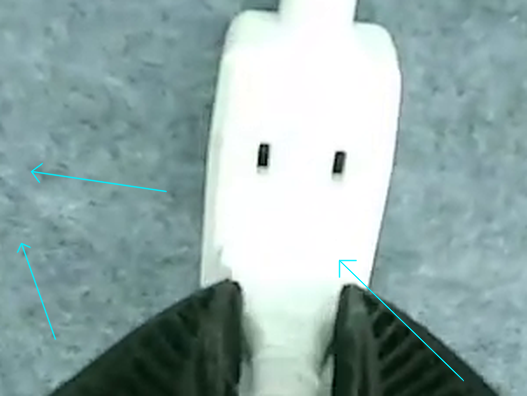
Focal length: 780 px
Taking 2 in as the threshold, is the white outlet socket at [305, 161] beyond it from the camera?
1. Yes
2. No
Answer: 1.
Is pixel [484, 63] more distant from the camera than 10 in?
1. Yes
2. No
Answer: 2.
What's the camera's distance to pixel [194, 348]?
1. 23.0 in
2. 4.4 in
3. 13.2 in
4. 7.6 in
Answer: 2.
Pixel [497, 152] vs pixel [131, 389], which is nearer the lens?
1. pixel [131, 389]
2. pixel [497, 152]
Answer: 1.
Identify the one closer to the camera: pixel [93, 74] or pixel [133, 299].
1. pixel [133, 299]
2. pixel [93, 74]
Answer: 2.
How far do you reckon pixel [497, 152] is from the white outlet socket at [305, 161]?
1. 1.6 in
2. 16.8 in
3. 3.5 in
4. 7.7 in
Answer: 1.
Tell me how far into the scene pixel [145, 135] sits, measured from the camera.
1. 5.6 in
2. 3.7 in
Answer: 1.
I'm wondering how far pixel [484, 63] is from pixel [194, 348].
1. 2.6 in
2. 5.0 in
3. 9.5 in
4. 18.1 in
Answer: 1.
